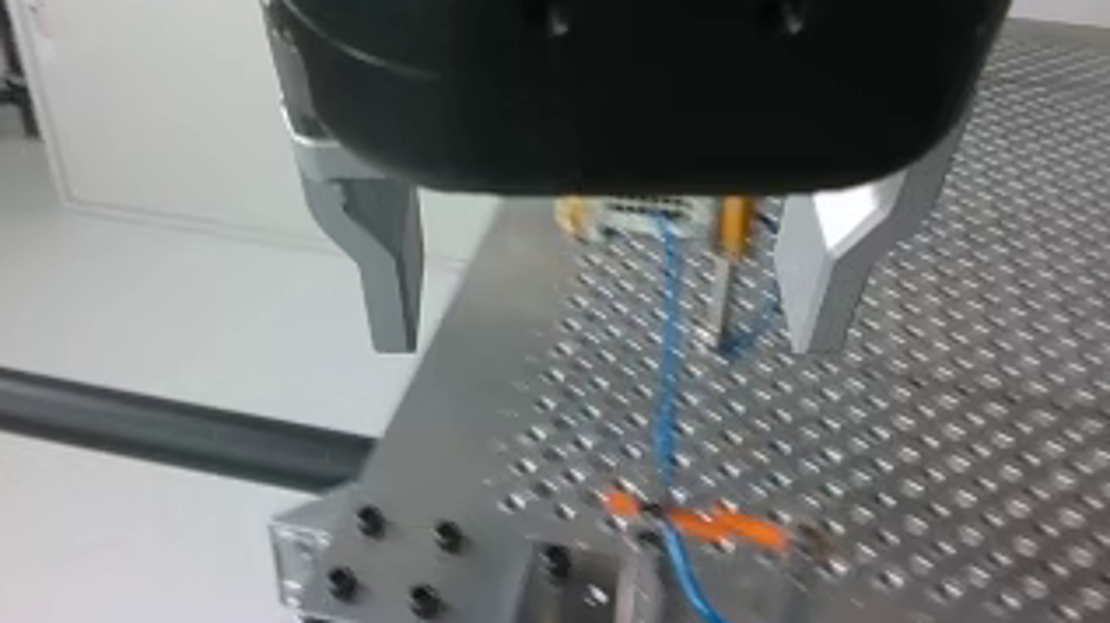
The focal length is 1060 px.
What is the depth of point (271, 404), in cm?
147.8
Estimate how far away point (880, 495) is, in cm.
42.7
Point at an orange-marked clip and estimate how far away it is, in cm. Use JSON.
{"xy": [719, 523], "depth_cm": 41.0}
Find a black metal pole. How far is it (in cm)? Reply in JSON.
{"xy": [194, 435], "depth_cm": 48.6}
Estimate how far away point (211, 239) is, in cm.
181.3
